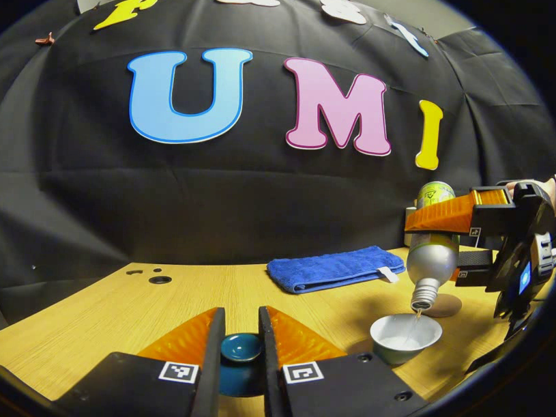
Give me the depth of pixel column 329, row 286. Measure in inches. 16.8
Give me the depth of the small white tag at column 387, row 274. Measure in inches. 17.7
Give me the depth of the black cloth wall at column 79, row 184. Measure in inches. 15.5
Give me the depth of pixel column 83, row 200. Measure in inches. 16.2
